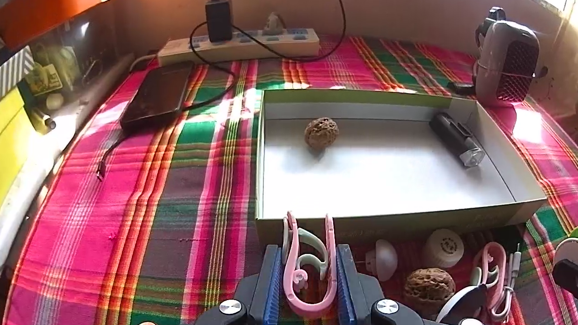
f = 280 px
Looking at the picture, what's the actual width of the walnut at pixel [322, 131]? I need it in meters. Round it. roughly 0.03 m
Could you figure out which of the plaid cloth and the walnut at pixel [322, 131] is farther away? the walnut
